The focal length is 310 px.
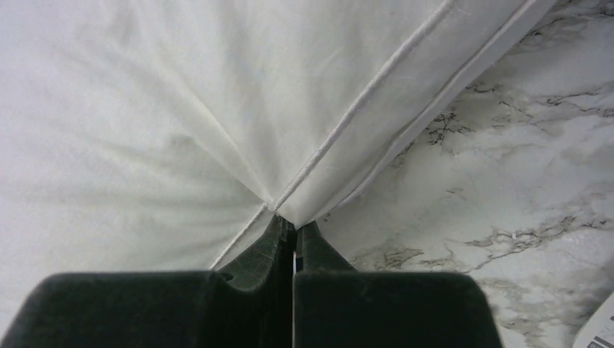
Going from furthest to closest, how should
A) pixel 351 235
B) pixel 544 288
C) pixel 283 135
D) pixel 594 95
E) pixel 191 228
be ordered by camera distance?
pixel 351 235 > pixel 544 288 > pixel 594 95 > pixel 191 228 > pixel 283 135

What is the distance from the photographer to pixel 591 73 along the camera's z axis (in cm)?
23.7

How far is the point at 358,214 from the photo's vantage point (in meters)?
0.335

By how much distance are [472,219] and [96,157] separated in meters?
0.312

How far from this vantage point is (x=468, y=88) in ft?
0.910

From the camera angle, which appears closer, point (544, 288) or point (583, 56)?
point (583, 56)

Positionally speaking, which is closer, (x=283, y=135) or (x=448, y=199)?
(x=283, y=135)

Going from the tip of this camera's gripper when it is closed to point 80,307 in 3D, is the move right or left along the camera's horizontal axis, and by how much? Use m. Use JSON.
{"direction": "left", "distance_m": 0.018}

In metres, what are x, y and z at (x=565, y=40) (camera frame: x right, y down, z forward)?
(0.202, -0.106, 0.243)

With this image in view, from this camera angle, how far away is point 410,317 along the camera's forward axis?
0.030 m

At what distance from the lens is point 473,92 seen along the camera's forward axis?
27.6cm

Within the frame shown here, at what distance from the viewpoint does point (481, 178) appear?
0.277 meters

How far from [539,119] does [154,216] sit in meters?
0.308

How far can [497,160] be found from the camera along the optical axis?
27.1 centimetres

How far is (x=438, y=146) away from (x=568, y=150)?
98 millimetres

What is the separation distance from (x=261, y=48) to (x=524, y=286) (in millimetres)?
285

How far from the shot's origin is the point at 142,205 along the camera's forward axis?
21.9 cm

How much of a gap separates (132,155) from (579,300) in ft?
1.189

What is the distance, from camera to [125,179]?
0.221 meters

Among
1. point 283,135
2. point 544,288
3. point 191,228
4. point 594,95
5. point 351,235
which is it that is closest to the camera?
point 283,135

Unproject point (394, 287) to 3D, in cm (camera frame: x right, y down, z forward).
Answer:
(0.9, 1.1, 3.2)

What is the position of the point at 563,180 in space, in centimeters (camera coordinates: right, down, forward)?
(20.5, 0.4, 25.0)

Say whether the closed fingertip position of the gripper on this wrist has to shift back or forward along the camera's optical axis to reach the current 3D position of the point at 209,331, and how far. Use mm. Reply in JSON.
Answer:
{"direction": "back", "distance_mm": 116}

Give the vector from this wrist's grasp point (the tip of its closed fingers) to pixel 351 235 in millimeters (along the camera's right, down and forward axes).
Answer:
(51, 46, 191)

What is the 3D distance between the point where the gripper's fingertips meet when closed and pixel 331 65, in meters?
0.074

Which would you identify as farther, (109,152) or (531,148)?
(531,148)

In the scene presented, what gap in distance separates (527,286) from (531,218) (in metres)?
0.059
